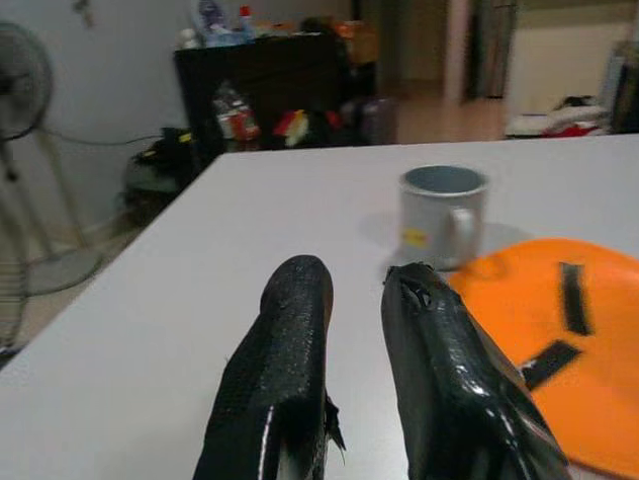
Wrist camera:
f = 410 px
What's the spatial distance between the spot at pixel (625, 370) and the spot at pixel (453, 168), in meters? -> 0.217 m.
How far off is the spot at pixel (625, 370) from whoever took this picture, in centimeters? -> 26.5 cm.
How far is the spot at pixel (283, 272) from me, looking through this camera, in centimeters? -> 8.9 cm.
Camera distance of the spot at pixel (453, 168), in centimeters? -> 40.2 cm.
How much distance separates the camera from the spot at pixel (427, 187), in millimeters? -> 413 mm.
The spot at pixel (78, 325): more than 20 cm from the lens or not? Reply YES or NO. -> YES.
